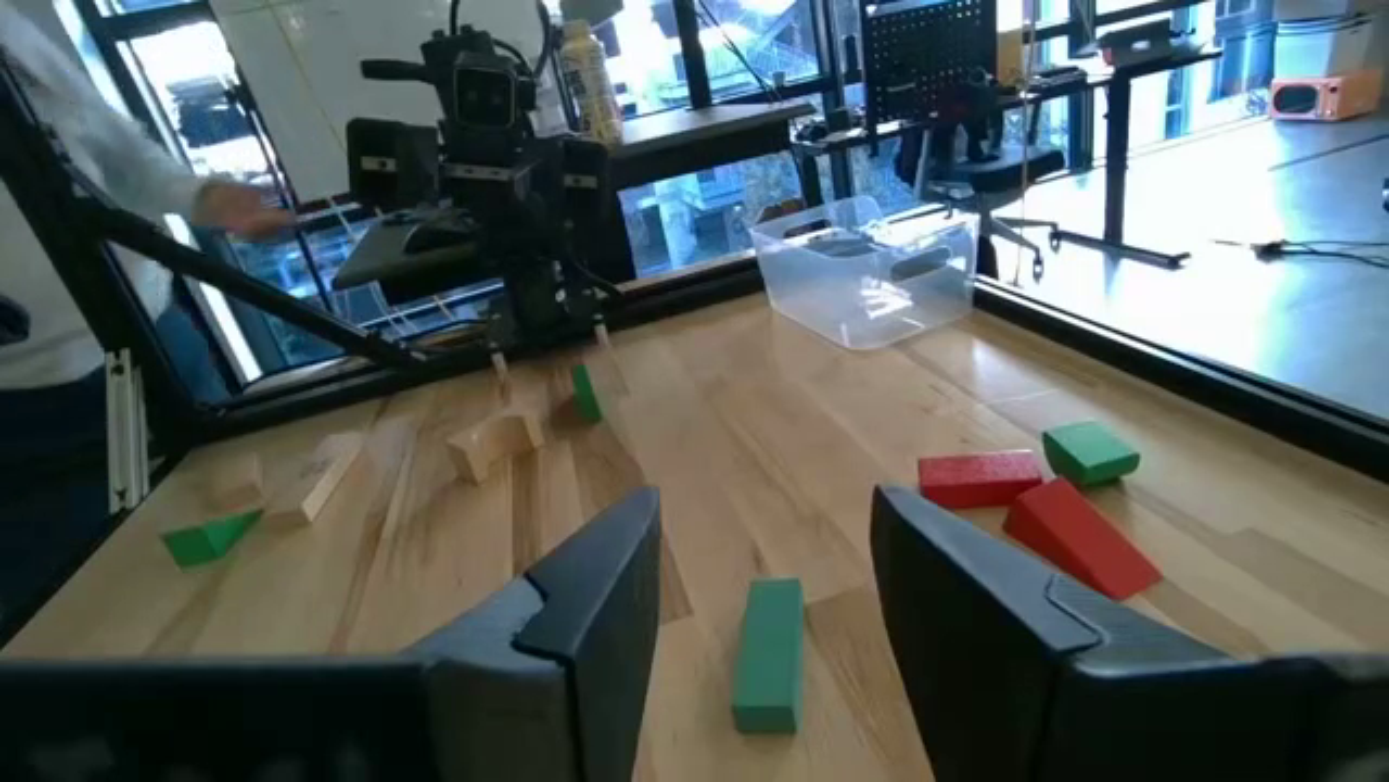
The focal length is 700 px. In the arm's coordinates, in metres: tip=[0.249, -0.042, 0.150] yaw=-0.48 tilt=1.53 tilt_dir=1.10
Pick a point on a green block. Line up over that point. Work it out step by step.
Green block: at (769, 652)
Going straight down, the gripper lands: below the picture
Gap right in the picture ≈ -0.015 m
Gap up in the picture ≈ 0.135 m
Picture right, in the arm's axes = (cos(yaw), sin(yaw)) = (cos(-0.48), sin(-0.48)) = (0.887, -0.462)
Picture up, in the arm's axes = (-sin(yaw), cos(yaw)) = (0.462, 0.887)
Move = gap right · picture right + gap up · picture up = -0.015 · (0.887, -0.462) + 0.135 · (0.462, 0.887) = (0.049, 0.127) m
Target = tip + move = (0.249, -0.042) + (0.049, 0.127) = (0.298, 0.085) m
Length of the move = √(0.049² + 0.127²) = 0.136 m
Lined up already (within 0.02 m)? 0.136 ≥ 0.02, so no
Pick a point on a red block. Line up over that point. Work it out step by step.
Red block: at (1053, 522)
Going straight down, the gripper lands: below the picture
Gap right in the picture ≈ 0.124 m
Gap up in the picture ≈ 0.183 m
Picture right, in the arm's axes = (cos(yaw), sin(yaw)) = (cos(-0.48), sin(-0.48)) = (0.887, -0.462)
Picture up, in the arm's axes = (-sin(yaw), cos(yaw)) = (0.462, 0.887)
Move = gap right · picture right + gap up · picture up = 0.124 · (0.887, -0.462) + 0.183 · (0.462, 0.887) = (0.195, 0.105) m
Target = tip + move = (0.249, -0.042) + (0.195, 0.105) = (0.444, 0.063) m
Length of the move = √(0.195² + 0.105²) = 0.221 m
Lined up already (within 0.02 m)? 0.221 ≥ 0.02, so no
